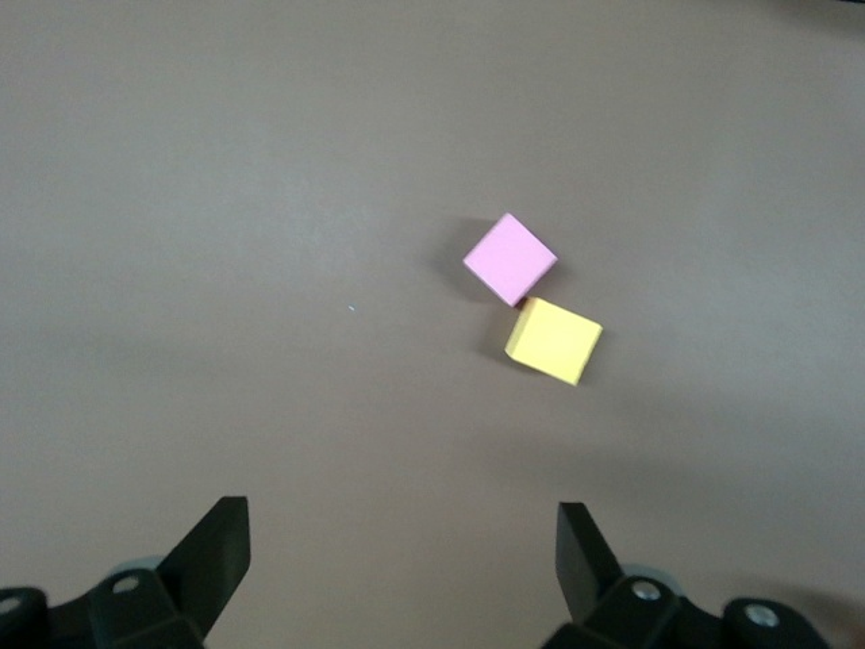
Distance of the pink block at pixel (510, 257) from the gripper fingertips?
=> Roughly 0.338 m.
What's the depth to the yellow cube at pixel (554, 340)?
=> Roughly 0.476 m.
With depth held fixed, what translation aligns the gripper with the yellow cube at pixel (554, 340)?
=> Right by 0.117 m / up by 0.026 m.
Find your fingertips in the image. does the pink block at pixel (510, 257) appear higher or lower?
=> Higher.
